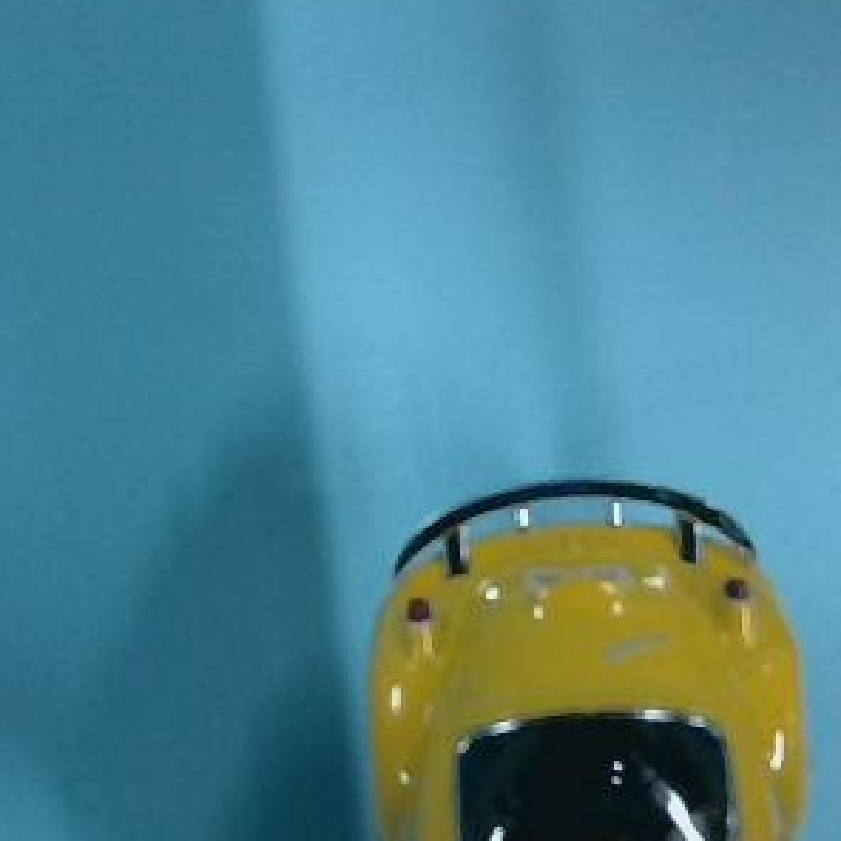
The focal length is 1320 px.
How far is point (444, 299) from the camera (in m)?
0.17
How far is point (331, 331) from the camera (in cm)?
17.2
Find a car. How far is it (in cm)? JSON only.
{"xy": [586, 711], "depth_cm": 13.8}
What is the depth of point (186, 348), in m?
0.17
